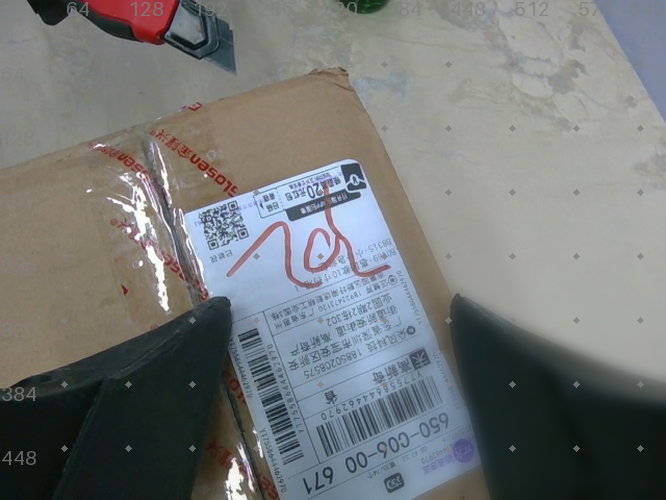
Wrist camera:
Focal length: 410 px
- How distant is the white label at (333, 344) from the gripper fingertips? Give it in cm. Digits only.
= 1.9
